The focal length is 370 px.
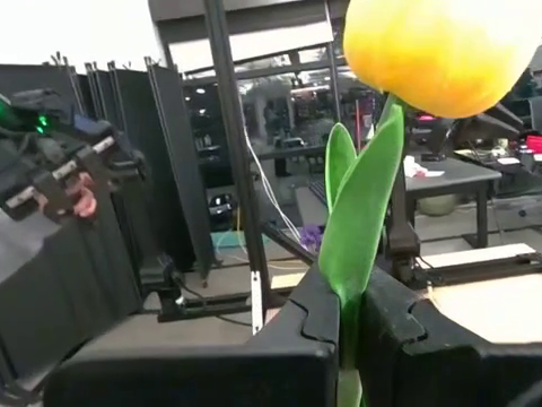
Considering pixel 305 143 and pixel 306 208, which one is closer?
pixel 306 208

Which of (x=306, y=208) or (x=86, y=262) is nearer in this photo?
(x=306, y=208)

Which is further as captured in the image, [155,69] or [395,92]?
[155,69]

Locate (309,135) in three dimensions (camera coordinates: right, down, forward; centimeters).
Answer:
(39.1, -66.8, 356.8)

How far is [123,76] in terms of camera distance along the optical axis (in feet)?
8.972

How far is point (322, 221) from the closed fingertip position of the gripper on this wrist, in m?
1.281

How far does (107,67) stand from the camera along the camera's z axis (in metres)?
2.696

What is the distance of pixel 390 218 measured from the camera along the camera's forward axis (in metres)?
0.870

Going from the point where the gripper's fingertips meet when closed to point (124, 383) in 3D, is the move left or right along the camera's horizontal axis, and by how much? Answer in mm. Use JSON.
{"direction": "left", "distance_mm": 38}

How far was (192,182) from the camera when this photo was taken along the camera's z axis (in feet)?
9.946

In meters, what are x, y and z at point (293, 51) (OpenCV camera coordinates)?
(0.212, -1.405, 3.377)

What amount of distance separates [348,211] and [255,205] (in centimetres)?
78.6

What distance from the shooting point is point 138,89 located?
9.244ft

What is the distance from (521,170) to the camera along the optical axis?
216.4cm

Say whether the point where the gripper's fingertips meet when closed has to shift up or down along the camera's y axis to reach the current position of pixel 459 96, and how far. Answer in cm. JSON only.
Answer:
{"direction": "up", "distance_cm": 4.3}

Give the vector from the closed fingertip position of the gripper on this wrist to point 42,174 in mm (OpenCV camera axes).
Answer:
(-350, -60, 459)

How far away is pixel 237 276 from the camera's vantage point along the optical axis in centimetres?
307.5

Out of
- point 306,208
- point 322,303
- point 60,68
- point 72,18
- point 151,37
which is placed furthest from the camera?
point 151,37

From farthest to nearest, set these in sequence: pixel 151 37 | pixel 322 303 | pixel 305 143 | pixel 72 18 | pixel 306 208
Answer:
pixel 305 143, pixel 151 37, pixel 72 18, pixel 306 208, pixel 322 303

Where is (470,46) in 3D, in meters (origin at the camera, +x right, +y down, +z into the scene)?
(0.042, -0.033, 0.072)

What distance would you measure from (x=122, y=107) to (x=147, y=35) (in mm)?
868

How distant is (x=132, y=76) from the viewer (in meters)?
2.788

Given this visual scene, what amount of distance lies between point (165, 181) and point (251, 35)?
151.6cm

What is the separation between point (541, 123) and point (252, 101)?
263.3cm

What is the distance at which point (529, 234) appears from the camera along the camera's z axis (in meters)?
2.821

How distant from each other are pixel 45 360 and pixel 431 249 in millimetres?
2796

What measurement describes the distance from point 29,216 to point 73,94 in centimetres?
217.0
